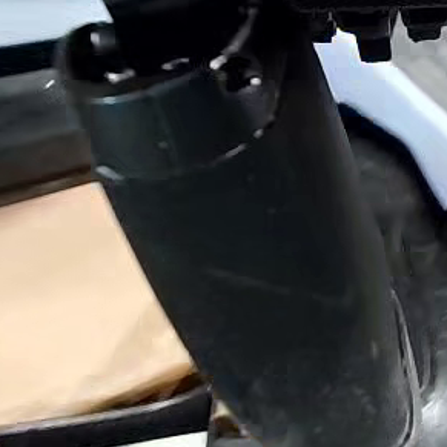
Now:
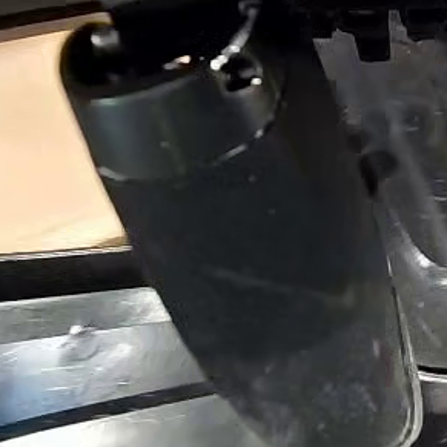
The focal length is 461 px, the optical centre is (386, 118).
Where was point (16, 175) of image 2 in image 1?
[32, 335]
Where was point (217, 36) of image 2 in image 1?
on the gripper
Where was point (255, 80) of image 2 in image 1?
on the gripper
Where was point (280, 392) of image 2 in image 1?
on the gripper
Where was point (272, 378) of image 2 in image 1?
on the gripper
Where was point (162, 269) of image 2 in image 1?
on the gripper
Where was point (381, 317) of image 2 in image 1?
on the gripper
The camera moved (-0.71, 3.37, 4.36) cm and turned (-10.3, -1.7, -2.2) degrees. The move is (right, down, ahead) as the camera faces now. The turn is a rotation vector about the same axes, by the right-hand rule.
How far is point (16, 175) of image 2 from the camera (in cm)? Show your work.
Match in image 1: (32, 335)
Lens distortion: small
With the camera's turn undone = (32, 335) rotated by (10.3, 1.7, 2.2) degrees = (68, 225)
Disparity in x = 68 - 16 = 52 px
Pixels from centre = 68 - 386 = -318 px
Depth = (focal length × move right - pixels from centre × move ahead) / disparity = (461 × (-0.71) - (-318) × 4.36) / 52 = (-327.31 - (-1386.48)) / 52 = 1059.17 / 52 = 20.4 cm
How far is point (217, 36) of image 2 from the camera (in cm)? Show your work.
Match in image 1: it moves with the camera, so can't triangulate
Estimated depth ≈ 6.1 cm
